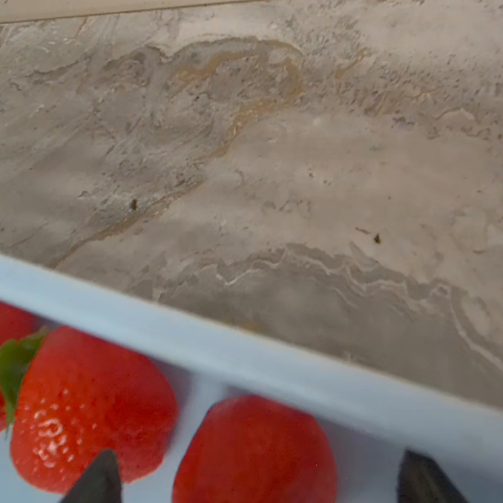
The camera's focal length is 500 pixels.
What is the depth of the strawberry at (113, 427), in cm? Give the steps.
Actual size: about 3.9 cm
Opposite edges: (18, 395), (166, 445)
Size in pixels = sqrt((166 - 18)^2 + (445 - 395)^2) = 156 px
Distance from the camera = focal length * actual size / size in pixels = 500 * 3.9 / 156 = 12.5 cm
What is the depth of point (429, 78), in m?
0.165
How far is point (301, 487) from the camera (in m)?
0.108
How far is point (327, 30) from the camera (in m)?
0.183
